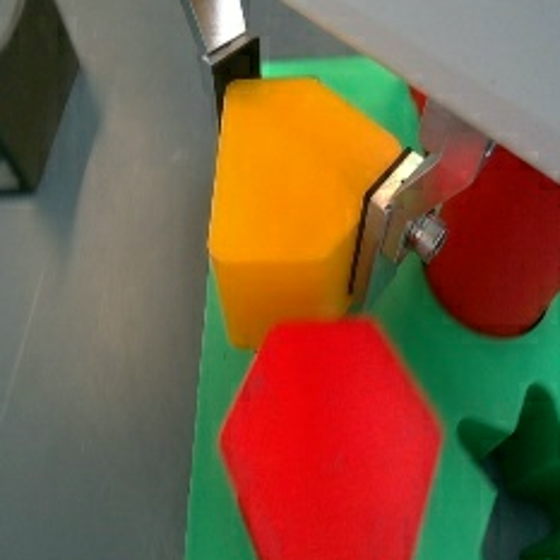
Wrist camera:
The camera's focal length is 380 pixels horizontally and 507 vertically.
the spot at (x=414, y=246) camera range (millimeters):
109
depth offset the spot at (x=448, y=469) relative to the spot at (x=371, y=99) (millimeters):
-83
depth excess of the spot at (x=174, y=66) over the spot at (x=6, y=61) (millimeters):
78
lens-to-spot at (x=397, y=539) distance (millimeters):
78
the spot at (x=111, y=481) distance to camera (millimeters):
180
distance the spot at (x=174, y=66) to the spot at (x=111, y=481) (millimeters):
251
